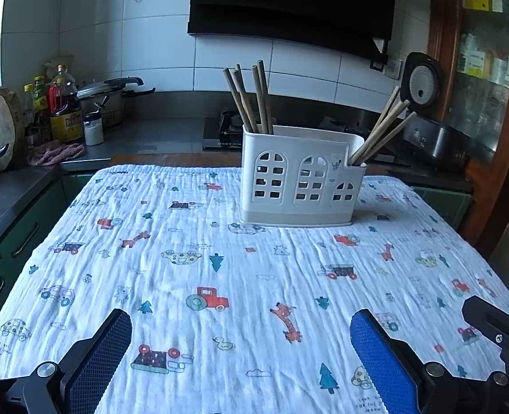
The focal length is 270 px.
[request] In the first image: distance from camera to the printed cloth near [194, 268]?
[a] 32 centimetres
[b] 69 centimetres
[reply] a
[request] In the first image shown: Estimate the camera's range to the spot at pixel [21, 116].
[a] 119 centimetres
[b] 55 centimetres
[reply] b
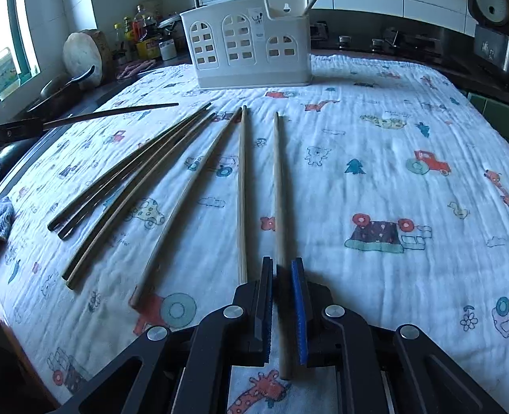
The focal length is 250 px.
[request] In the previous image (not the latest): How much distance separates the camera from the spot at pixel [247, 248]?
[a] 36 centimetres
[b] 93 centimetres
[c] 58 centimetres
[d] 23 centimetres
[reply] a
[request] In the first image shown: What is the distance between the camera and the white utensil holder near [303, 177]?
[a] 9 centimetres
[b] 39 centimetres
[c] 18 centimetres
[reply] b
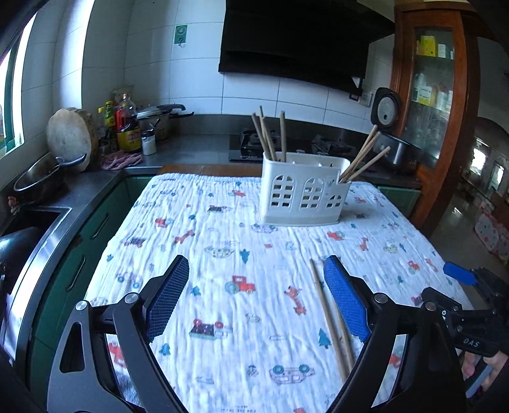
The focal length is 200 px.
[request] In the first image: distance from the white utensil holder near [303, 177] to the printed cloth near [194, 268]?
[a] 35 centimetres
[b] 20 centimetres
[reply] b
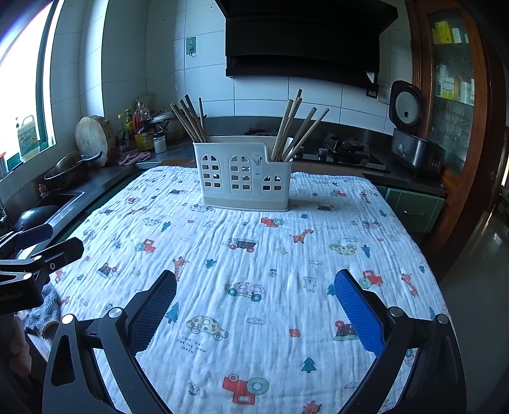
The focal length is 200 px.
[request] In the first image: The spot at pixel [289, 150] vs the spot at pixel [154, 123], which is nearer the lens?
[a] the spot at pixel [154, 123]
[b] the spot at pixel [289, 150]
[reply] b
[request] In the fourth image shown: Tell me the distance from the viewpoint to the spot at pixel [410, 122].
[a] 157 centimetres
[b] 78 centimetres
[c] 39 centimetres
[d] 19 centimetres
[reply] b
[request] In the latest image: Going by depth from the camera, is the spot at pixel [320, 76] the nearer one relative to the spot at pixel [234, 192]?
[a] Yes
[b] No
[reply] b
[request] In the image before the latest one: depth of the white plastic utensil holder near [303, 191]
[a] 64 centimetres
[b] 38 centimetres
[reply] b
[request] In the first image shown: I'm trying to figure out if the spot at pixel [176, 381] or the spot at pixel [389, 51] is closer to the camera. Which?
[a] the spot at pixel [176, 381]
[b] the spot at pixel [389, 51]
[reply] a
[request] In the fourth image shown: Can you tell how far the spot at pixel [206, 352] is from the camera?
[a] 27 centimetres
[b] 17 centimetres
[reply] b
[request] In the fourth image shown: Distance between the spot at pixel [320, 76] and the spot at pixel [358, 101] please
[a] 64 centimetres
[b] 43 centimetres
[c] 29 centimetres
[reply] c
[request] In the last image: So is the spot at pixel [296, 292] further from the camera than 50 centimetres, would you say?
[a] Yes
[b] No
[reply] b
